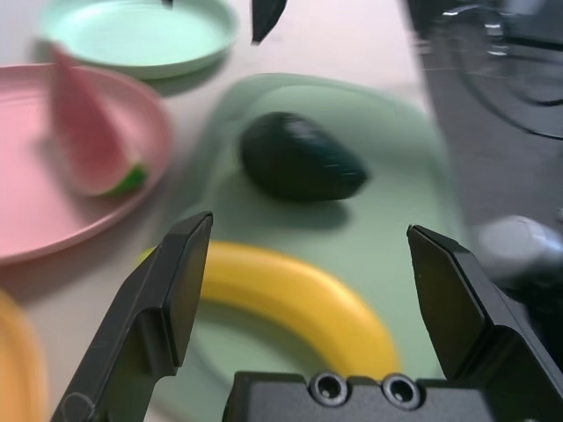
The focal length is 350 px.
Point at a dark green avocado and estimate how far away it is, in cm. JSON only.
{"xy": [290, 157], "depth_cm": 22.9}
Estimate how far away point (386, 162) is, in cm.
30.5
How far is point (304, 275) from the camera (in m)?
0.18
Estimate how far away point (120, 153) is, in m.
0.21
